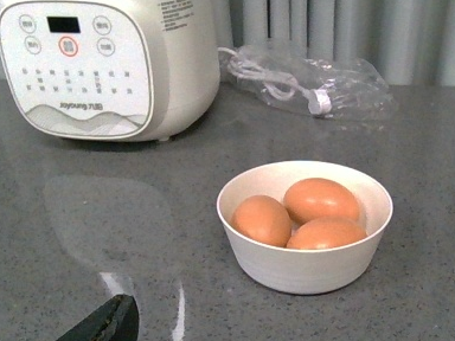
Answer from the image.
From the wrist camera, does the white kitchen appliance at x=106, y=27 show up left or right of the gripper?
[a] left [b] right
[a] left
How far forward, along the gripper's axis, is the white bowl at x=302, y=272 from the tips of the jaws?
[a] 6.0 in [b] 23.0 in [c] 3.0 in [d] 11.7 in
[a] 6.0 in
Under 20 in from my fingertips to the egg at x=261, y=219?
[a] Yes [b] No
[a] Yes
